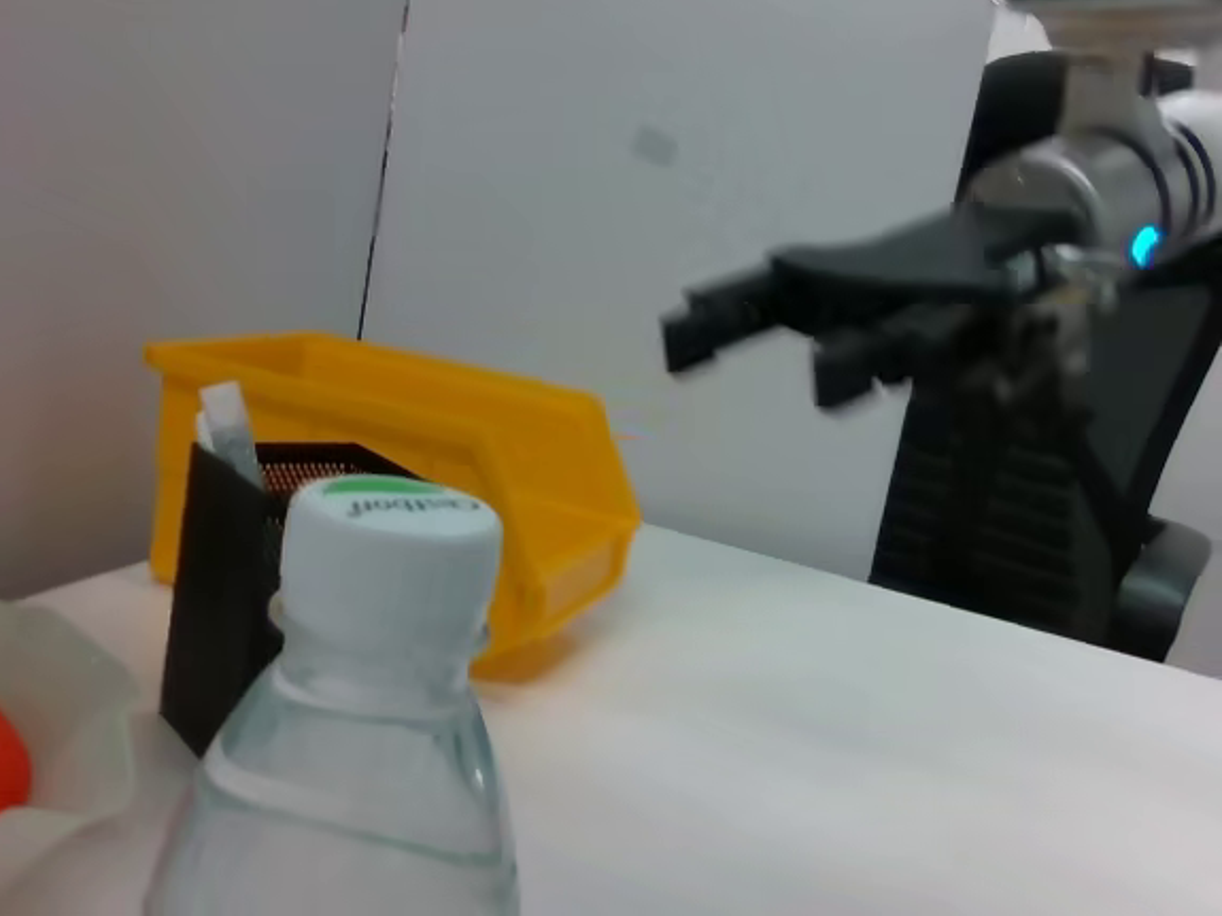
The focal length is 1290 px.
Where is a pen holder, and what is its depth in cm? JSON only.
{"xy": [224, 634], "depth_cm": 45.6}
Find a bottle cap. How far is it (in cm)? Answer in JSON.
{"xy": [387, 555], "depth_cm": 17.7}
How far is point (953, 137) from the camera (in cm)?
83.4
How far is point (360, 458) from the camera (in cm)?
52.0
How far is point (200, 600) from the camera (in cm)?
47.1
